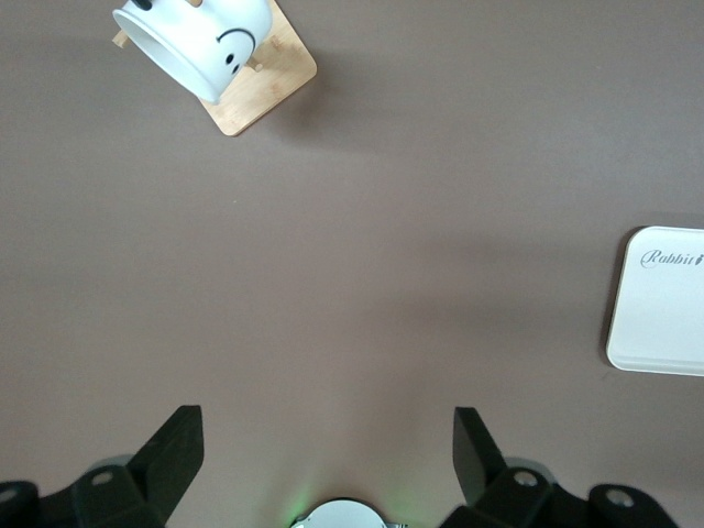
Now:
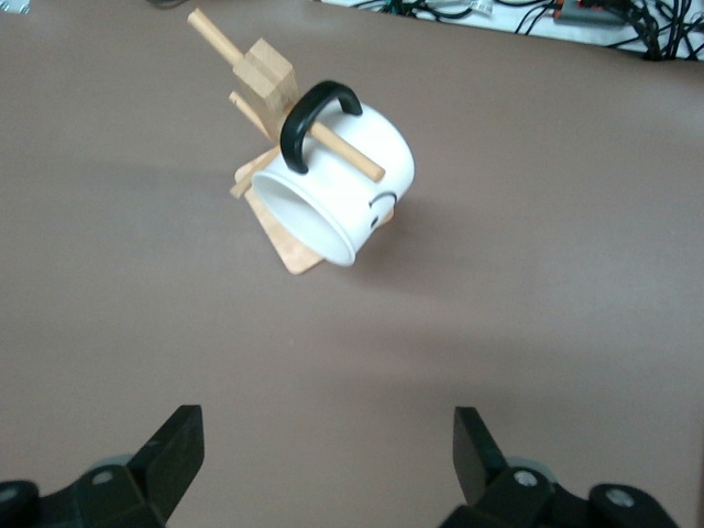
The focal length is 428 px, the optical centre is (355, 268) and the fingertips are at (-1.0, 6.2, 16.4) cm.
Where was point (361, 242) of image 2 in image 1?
[222, 77]
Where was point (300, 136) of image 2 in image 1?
out of view
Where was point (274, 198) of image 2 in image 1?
[144, 42]
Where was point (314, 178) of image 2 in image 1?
[158, 14]
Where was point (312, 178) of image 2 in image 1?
[157, 14]
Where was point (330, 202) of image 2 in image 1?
[176, 36]
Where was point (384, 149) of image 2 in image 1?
out of view
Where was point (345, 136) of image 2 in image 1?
out of view
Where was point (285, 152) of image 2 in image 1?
out of view
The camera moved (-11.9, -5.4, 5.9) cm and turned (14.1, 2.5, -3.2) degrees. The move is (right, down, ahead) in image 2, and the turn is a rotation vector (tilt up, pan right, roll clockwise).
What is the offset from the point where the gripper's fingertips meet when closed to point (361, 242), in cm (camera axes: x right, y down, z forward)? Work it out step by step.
In image 1: (222, 77)
Lens distortion: small
With the camera's turn undone = (222, 77) rotated by (-14.1, -2.5, 3.2) degrees = (220, 184)
Parallax in x = 220 - 361 = -141 px
Pixels from centre = 220 - 355 = -135 px
Depth = (focal length * move right - pixels from centre * move ahead) / parallax = (428 * (-11.9) - (-135) * 5.9) / (-141) = (-5093.2 - (-796.5)) / (-141) = -4296.7 / (-141) = 30.5 cm
Right of the camera = (x - centre x) * depth / focal length = (361 - 355) * 30.5 / 428 = 0.4 cm
Down from the camera = (y - centre y) * depth / focal length = (242 - 268) * 30.5 / 428 = -1.9 cm
Offset = (right, down, depth) - fingertips = (0.4, -1.9, 30.5) - (-1.0, 6.2, 16.4) = (1.4, -8.1, 14.1) cm
Would closing now pinch that exact spot? no
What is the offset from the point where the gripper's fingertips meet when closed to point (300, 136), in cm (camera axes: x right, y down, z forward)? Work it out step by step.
In image 1: out of view, so can't triangulate
Depth by eye ~ 25.0 cm
Right of the camera = (x - centre x) * depth / focal length = (300 - 355) * 25.0 / 428 = -3.2 cm
Down from the camera = (y - centre y) * depth / focal length = (136 - 268) * 25.0 / 428 = -7.7 cm
Offset = (right, down, depth) - fingertips = (-3.2, -7.7, 25.0) - (-1.0, 6.2, 16.4) = (-2.2, -13.9, 8.6) cm
Would closing now pinch that exact spot? no
